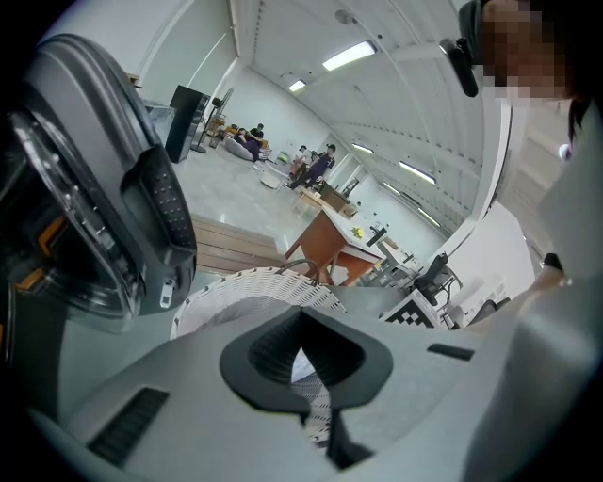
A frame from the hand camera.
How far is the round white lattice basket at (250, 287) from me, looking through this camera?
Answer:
The round white lattice basket at (250, 287) sits about 0.33 m away.
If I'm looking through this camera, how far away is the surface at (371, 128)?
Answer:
About 3.23 m from the camera.
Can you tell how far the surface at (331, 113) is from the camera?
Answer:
3.91 m, roughly.
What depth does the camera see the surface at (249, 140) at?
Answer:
3.74 m from the camera.
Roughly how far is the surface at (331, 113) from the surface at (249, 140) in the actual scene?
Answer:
Best guess: 2.91 m.
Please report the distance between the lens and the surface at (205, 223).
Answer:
Estimated at 1.08 m.
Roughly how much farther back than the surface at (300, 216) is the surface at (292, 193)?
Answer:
0.97 m, approximately.
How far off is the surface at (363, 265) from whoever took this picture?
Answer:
About 1.29 m.
